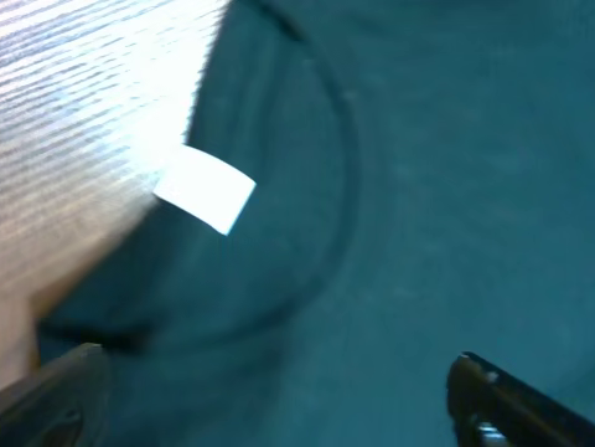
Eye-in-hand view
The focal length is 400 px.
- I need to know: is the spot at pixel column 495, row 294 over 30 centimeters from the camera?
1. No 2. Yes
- 1
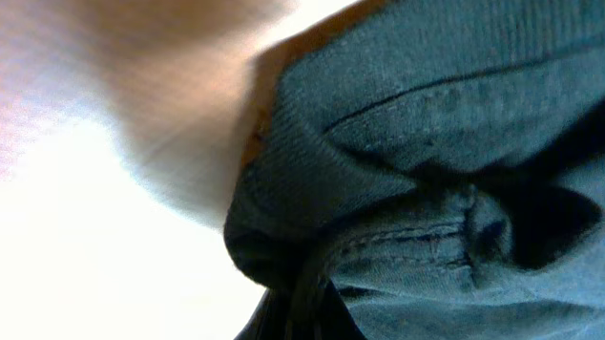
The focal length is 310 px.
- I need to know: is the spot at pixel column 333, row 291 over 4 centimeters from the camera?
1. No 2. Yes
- 2
